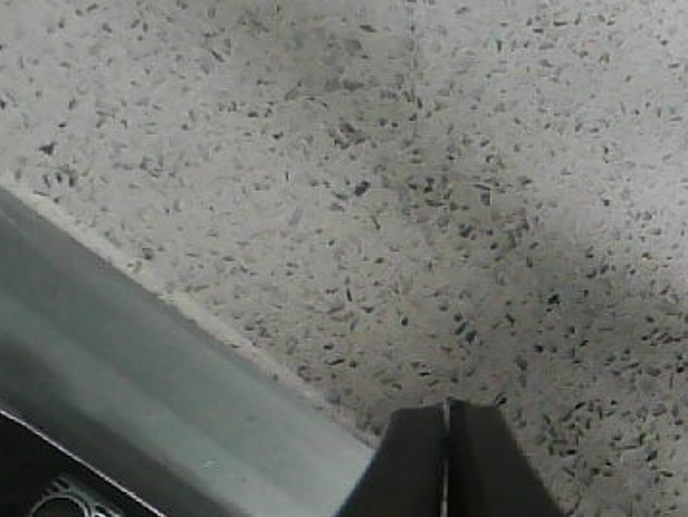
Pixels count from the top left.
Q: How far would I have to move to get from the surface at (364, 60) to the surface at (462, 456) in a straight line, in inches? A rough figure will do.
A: 5 in
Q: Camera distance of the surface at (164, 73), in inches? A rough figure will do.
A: 8 in
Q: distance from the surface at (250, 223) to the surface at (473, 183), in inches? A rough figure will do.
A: 2 in
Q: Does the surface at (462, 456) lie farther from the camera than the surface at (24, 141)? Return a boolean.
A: false
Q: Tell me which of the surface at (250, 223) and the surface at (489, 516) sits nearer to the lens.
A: the surface at (489, 516)
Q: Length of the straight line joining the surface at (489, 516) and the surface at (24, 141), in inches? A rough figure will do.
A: 6 in
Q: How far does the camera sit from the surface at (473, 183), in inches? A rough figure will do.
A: 8 in
